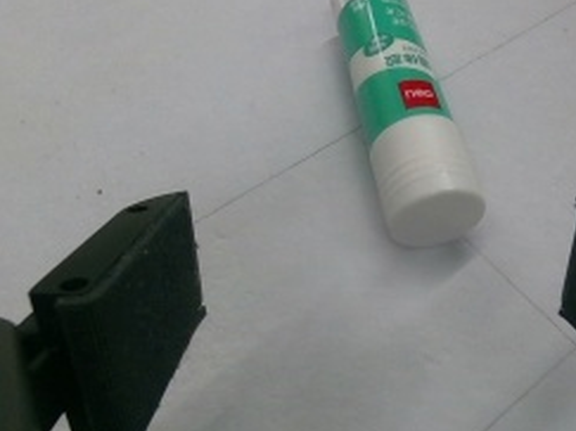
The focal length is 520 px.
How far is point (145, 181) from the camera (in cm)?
15.3
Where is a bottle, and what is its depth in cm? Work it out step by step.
Position in the image: (420, 159)
Endpoints: (364, 123), (445, 102)
Apparent size = √((445 − 364)² + (123 − 102)²) = 84 px
True size ≈ 2.2 cm
Distance from the camera = focal length × true size ÷ apparent size = 520 × 2.2 ÷ 84 = 13.6 cm
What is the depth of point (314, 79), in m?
0.174
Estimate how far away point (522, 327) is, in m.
0.131
